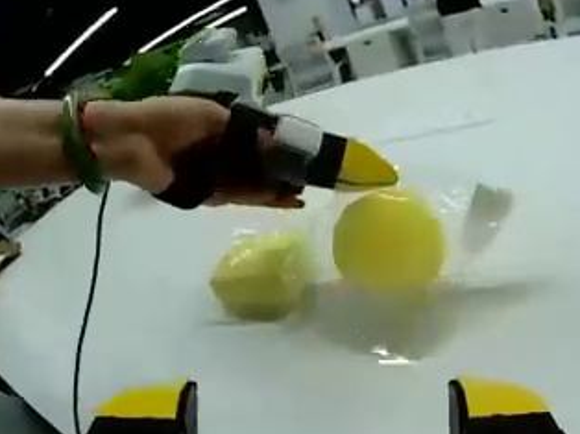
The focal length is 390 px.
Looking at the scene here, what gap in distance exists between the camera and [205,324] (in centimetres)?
37.9

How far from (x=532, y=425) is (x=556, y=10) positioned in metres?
2.869

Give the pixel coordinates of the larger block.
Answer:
(388,239)

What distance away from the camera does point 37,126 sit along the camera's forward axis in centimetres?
22.5

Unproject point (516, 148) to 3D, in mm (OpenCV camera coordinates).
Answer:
(277, -85, 419)

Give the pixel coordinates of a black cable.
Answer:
(87, 313)

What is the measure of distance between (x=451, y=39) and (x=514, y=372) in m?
2.959

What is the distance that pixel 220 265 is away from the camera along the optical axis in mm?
384

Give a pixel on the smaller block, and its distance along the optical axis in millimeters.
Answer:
(261,276), 338 millimeters

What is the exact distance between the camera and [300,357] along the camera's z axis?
28.9cm

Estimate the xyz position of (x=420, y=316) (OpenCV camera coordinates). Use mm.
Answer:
(95, 74, 271)

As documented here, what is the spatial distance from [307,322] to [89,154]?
0.215 meters

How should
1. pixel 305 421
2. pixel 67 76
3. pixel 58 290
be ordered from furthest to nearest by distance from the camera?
pixel 67 76 → pixel 58 290 → pixel 305 421

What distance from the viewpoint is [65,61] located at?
4.931m

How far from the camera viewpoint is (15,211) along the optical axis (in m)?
4.629

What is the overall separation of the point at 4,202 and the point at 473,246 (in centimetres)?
607.5

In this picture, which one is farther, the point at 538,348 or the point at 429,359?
the point at 429,359

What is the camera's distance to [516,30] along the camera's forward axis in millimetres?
2433

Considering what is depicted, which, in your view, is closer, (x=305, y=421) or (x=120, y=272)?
(x=305, y=421)

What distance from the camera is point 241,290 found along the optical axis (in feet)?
1.165
